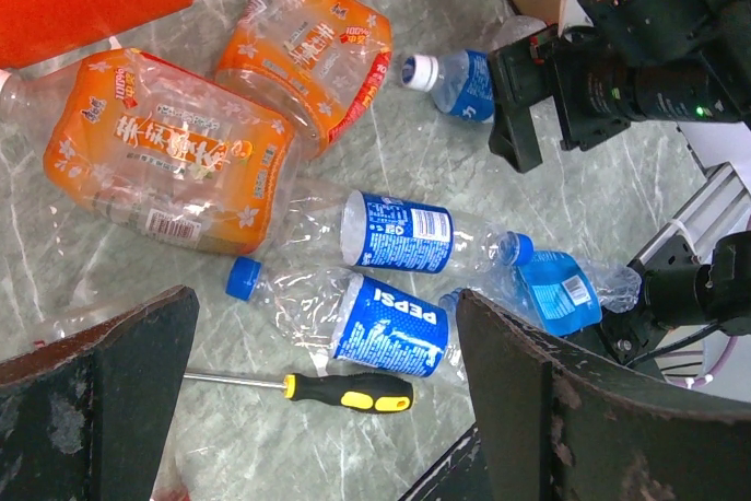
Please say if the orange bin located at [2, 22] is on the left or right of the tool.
I'd say left.

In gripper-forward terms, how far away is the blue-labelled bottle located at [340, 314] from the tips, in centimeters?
The blue-labelled bottle located at [340, 314] is 10.0 cm ahead.

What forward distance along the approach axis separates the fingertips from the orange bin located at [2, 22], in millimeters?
Estimated 202 mm.

